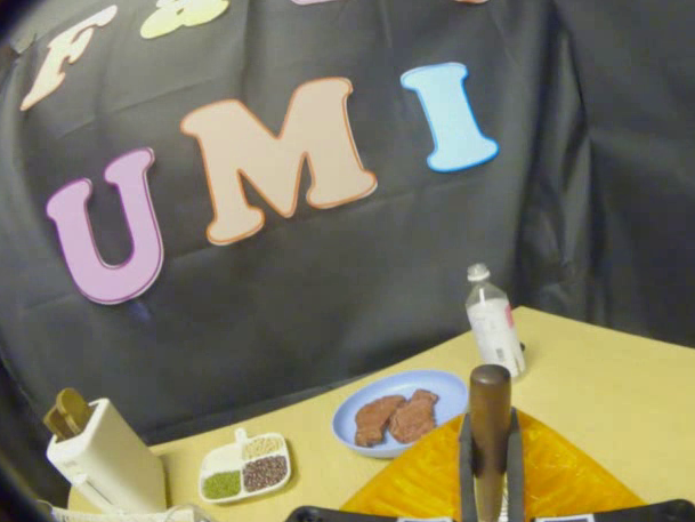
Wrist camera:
depth of point x=510, y=221 (cm): 85
viewer distance to point x=279, y=297 (cm): 81
lens-to-point x=594, y=452 distance (cm): 28
range to point x=528, y=287 (cm): 90
point x=619, y=446 camera distance (cm): 26
